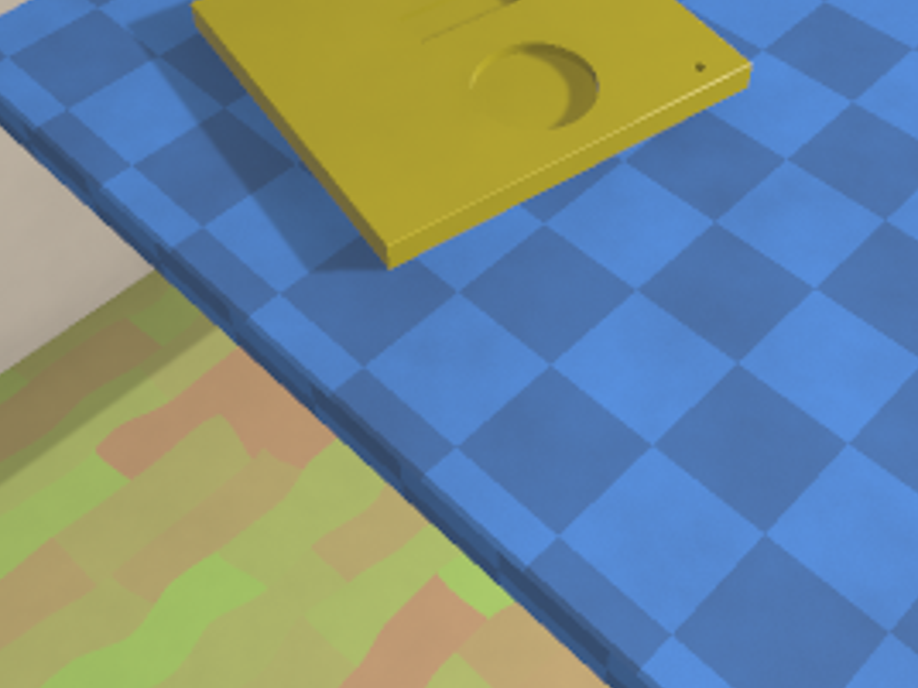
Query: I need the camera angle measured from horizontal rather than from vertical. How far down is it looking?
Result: approx. 55 deg
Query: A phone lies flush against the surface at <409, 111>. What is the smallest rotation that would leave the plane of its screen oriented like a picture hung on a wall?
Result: approx. 90 deg
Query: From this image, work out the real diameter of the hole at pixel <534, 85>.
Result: approx. 5.5 centimeters
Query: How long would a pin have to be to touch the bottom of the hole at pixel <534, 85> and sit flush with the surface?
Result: approx. 0.6 centimeters
